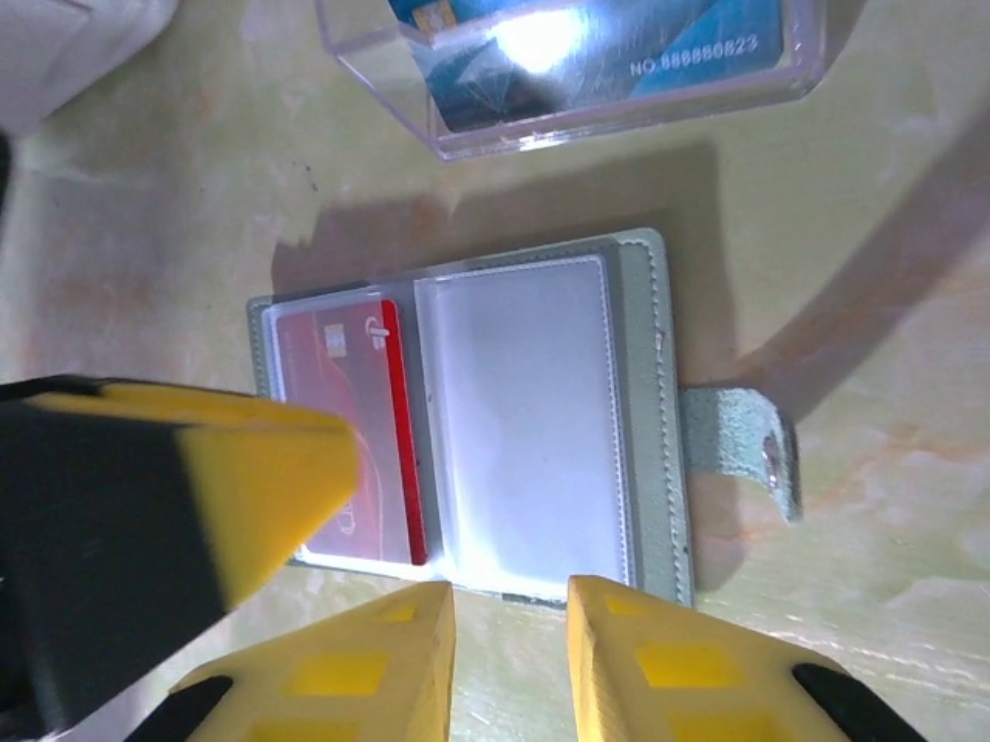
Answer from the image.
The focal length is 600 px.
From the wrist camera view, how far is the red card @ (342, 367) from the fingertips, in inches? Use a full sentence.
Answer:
The red card @ (342, 367) is located 4.9 in from the end effector's fingertips.
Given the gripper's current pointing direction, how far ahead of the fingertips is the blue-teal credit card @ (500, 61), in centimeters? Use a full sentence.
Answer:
For the fingertips to be even with the blue-teal credit card @ (500, 61), the arm must advance 9.7 cm.
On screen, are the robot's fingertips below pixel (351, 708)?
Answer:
No.
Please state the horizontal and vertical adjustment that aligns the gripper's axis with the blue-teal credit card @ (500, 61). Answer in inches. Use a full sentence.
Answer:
To line the gripper up with the blue-teal credit card @ (500, 61) in its own frame, it should move 0.1 in to the left and 3.1 in up.
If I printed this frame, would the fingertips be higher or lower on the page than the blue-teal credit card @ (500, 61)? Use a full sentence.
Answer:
In the frame, the fingertips appear lower than the blue-teal credit card @ (500, 61).
